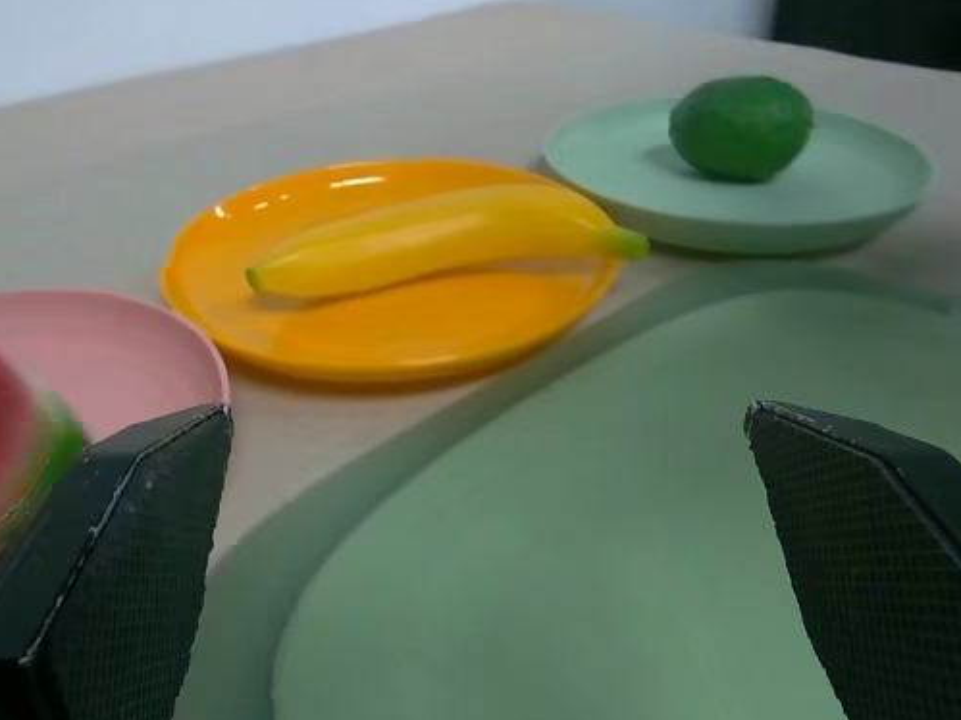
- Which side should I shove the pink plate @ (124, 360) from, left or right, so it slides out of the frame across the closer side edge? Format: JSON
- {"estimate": "right"}
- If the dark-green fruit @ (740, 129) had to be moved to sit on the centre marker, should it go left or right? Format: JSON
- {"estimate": "left"}
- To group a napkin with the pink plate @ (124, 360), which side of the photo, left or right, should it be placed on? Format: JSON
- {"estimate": "left"}
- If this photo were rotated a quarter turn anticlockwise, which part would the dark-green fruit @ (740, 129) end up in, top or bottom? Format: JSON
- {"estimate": "top"}
